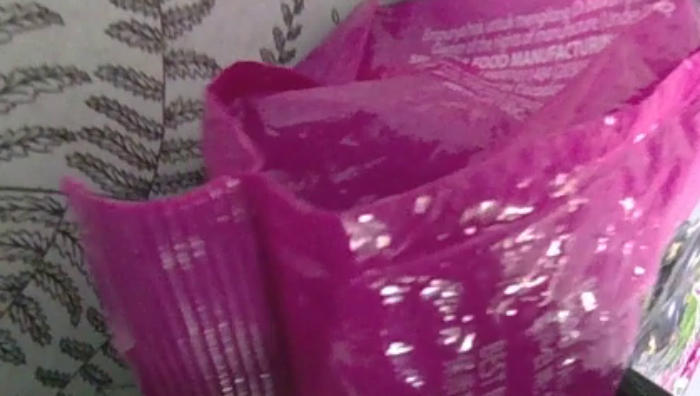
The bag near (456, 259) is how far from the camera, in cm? 7.7 cm.
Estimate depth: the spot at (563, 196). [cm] 8.0 cm.
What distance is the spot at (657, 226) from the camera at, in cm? 9.3 cm.
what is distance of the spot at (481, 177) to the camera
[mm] 75 mm.
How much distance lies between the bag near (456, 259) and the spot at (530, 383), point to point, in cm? 2.5 cm.
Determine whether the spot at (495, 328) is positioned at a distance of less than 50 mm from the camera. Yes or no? No.
